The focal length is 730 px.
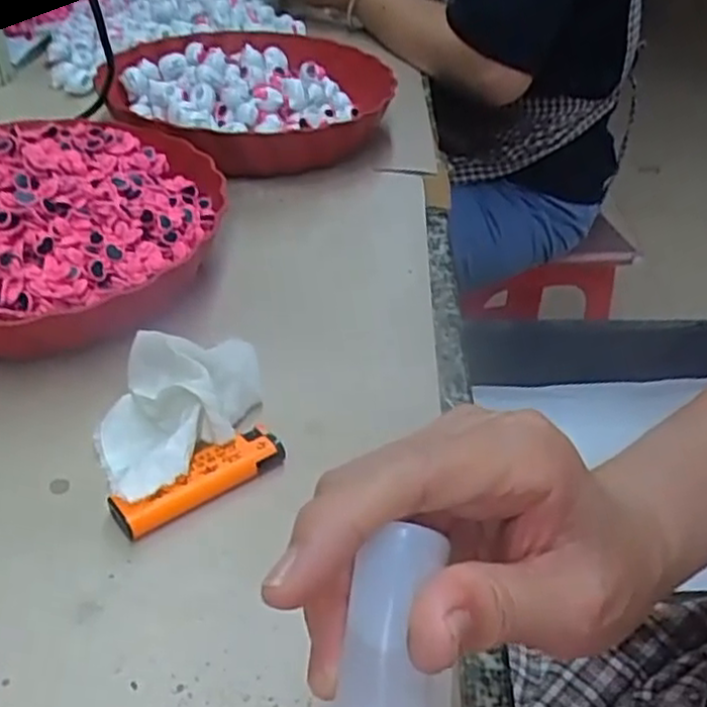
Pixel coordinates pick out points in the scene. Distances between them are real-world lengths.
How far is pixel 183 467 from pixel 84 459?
0.059 meters

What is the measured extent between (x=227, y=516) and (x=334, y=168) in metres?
0.349

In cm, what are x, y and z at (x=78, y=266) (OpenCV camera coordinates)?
(-15.1, -4.8, 40.1)

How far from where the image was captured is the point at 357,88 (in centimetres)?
74.0

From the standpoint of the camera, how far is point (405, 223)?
533 mm

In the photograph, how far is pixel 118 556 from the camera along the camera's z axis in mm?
309

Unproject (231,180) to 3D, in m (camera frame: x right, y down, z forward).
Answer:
(-0.094, -0.134, 0.567)

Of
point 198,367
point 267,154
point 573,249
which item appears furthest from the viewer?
point 573,249

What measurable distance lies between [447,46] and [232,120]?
0.300 m

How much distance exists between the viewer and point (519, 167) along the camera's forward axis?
97.5 cm

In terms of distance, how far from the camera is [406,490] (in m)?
0.175

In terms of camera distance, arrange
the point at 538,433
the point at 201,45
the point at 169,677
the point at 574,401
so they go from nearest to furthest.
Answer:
1. the point at 538,433
2. the point at 169,677
3. the point at 201,45
4. the point at 574,401

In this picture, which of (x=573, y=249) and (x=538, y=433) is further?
(x=573, y=249)

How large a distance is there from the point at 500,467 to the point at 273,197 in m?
0.419

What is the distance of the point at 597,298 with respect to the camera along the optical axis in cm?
123.9

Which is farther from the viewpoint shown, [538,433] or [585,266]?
[585,266]

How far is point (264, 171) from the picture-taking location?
572 mm

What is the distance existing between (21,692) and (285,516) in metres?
0.122

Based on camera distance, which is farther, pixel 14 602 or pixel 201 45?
pixel 201 45

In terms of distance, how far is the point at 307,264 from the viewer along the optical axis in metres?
0.489

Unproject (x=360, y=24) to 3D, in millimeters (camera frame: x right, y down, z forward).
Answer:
(8, -423, 944)

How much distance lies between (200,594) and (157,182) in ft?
0.958

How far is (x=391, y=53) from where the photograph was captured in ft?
2.606
